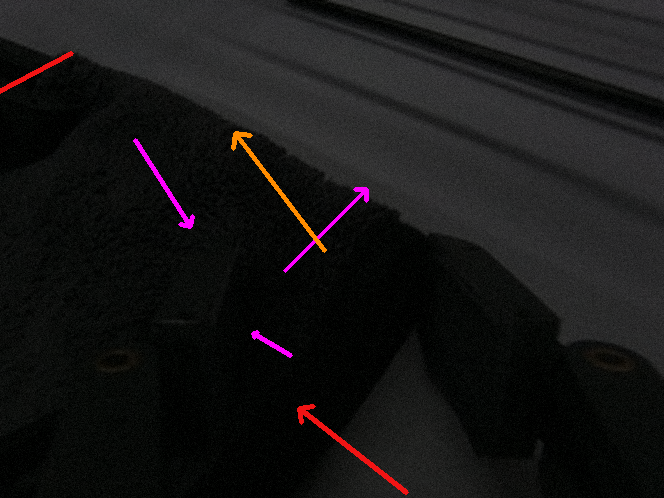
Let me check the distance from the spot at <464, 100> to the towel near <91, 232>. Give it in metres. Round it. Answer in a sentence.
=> The distance from the spot at <464, 100> to the towel near <91, 232> is 0.10 m.
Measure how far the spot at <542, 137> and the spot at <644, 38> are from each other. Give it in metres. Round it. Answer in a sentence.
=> As the crow flies, the spot at <542, 137> to the spot at <644, 38> is 0.04 m.
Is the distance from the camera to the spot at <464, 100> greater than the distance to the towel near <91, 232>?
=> yes
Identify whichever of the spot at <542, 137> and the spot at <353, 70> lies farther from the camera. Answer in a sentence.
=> Given the spot at <542, 137> and the spot at <353, 70>, the farther one from the lens is the spot at <353, 70>.
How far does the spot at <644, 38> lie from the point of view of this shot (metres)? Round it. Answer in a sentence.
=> The distance from the camera to the spot at <644, 38> is 0.14 m.
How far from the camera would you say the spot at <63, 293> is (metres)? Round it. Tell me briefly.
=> The depth at the spot at <63, 293> is 0.09 m.
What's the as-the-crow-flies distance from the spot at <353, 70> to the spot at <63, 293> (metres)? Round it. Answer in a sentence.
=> Going straight from the spot at <353, 70> to the spot at <63, 293> covers 0.11 m.
